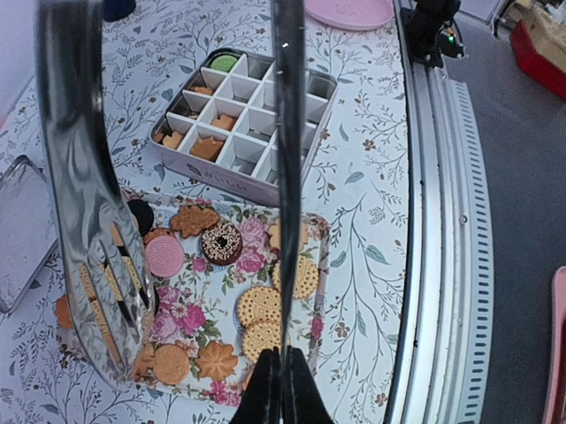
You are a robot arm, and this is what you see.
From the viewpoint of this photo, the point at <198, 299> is 29.7 centimetres away.
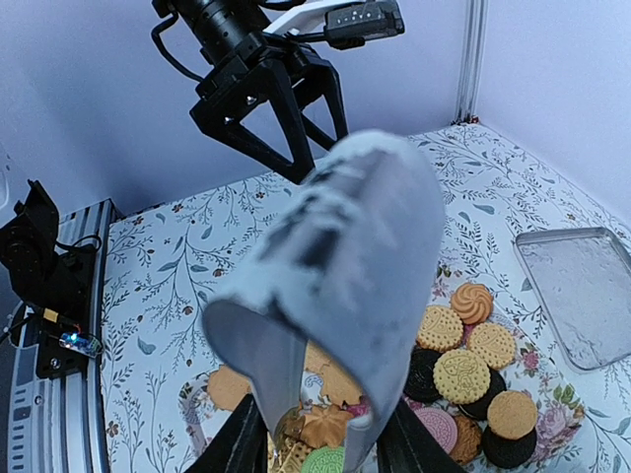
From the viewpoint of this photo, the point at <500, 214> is 40.2 centimetres away.
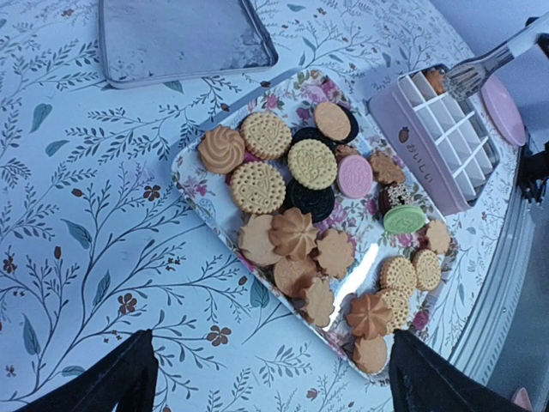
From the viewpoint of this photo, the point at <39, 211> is 18.3 centimetres away.
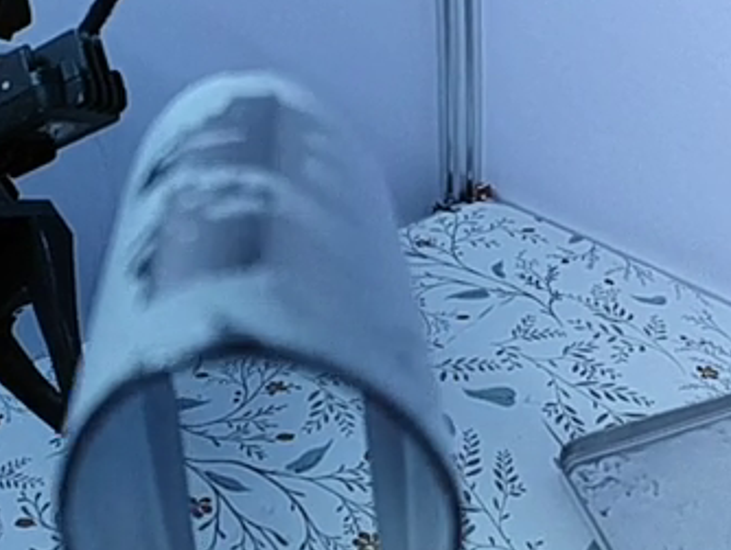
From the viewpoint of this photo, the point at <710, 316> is 49.7 centimetres away.
